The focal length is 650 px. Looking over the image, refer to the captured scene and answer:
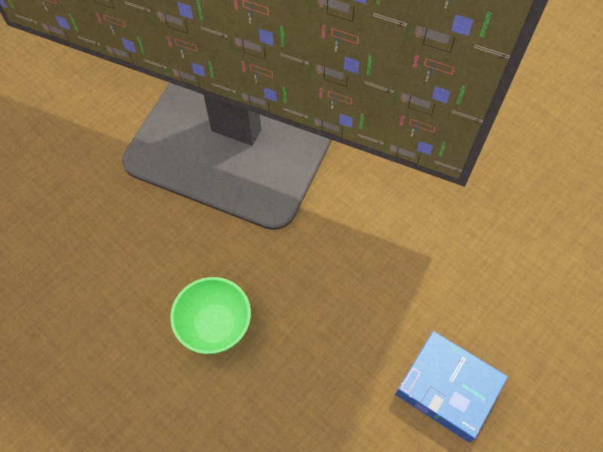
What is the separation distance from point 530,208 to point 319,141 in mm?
256

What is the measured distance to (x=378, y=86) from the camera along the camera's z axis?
0.572m

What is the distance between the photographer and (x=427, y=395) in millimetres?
625

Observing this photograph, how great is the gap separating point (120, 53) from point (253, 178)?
7.83 inches

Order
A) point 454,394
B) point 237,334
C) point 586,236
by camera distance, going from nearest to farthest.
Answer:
point 454,394, point 237,334, point 586,236

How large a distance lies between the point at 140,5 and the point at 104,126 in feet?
0.734

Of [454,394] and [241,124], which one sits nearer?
[454,394]

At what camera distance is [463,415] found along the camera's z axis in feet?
2.022

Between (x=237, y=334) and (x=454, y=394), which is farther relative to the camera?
(x=237, y=334)

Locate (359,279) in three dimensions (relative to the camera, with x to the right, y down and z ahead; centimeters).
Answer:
(6.4, 5.8, 70.7)

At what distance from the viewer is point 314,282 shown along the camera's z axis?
0.705m

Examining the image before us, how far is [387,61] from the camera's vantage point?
1.772ft

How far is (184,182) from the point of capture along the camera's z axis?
29.55 inches

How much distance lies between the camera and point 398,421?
2.099ft

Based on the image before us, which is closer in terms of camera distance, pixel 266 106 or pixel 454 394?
pixel 454 394

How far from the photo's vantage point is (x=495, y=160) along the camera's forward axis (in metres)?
0.775

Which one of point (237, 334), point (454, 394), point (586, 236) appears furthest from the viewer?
point (586, 236)

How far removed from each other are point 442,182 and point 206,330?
1.054 ft

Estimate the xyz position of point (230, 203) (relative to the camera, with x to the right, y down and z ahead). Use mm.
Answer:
(-81, -25, 738)

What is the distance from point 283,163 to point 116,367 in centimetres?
29.2

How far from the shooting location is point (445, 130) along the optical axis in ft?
1.924

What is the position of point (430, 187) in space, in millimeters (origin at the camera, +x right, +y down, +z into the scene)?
(150, -45, 759)

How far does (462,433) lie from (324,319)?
0.176 m
